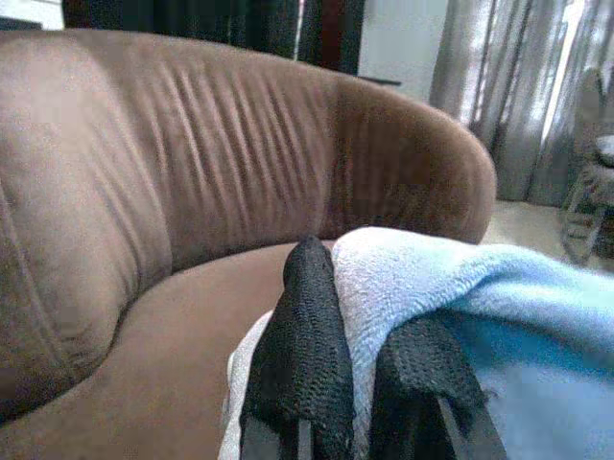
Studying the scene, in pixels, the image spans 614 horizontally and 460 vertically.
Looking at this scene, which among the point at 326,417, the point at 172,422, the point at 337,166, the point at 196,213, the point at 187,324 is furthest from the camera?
the point at 337,166

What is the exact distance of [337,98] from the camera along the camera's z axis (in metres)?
0.79

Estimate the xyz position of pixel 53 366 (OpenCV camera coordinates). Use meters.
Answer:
(-0.222, 0.117, 0.341)

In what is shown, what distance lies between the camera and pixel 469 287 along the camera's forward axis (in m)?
0.07

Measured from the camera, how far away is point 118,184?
484mm

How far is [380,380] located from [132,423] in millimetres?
331

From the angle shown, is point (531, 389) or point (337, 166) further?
point (337, 166)

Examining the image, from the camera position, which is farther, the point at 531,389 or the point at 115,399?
the point at 115,399

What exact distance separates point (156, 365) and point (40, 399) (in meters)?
0.10

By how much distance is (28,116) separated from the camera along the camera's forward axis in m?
0.36

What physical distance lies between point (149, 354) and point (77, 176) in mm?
195

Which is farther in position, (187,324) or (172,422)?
(187,324)

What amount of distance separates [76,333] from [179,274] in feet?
0.81

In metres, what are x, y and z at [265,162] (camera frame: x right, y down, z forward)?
(-0.078, -0.123, 0.698)

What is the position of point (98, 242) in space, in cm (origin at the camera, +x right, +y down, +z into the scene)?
(-21.8, 1.2, 40.6)

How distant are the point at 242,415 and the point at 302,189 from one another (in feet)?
2.26

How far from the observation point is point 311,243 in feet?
0.29

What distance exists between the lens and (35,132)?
36.1 cm

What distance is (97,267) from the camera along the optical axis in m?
0.39

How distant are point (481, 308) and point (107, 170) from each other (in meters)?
0.49

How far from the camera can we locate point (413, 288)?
6.8cm

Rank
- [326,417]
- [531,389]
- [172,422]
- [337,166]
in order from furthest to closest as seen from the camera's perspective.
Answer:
1. [337,166]
2. [172,422]
3. [531,389]
4. [326,417]

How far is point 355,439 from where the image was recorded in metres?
0.06
